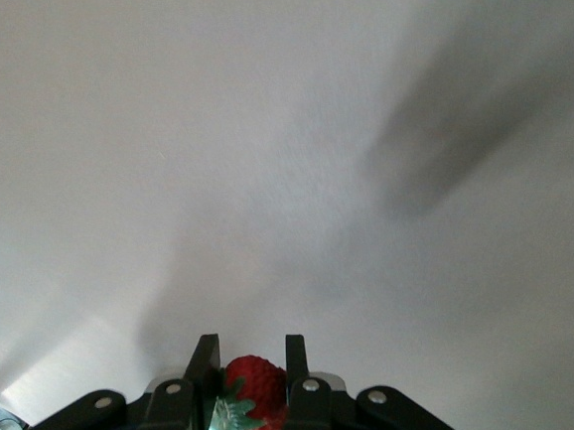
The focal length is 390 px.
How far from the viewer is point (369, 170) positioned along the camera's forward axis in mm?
201

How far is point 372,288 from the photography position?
0.790ft

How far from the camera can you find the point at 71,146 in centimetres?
28.5

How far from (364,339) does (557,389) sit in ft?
0.369

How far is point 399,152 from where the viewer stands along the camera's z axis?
0.623ft

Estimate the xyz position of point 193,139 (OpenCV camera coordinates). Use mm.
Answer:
(-58, -47, 236)

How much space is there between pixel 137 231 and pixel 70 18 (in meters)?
0.155

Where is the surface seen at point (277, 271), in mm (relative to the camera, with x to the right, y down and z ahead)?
(-7, 39, 266)

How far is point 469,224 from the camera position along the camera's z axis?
7.68 inches

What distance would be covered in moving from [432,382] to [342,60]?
0.712ft

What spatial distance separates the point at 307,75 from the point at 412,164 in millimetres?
67

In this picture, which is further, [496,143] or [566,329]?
[566,329]

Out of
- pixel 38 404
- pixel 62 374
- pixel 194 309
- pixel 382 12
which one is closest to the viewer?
pixel 382 12

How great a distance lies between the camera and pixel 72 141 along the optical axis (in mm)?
281

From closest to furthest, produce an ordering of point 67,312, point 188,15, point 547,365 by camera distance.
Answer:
point 188,15 → point 547,365 → point 67,312

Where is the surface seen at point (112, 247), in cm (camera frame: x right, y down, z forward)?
(-15.3, 2.9, 33.2)

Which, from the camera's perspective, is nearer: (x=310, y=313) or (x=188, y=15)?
(x=188, y=15)

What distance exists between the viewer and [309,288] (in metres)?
0.263

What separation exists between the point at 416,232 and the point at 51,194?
0.302 m

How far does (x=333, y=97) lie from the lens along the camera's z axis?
0.189m

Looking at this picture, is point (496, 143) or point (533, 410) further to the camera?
point (533, 410)

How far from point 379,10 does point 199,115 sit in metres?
0.114

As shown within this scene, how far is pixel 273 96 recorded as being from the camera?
0.658 feet
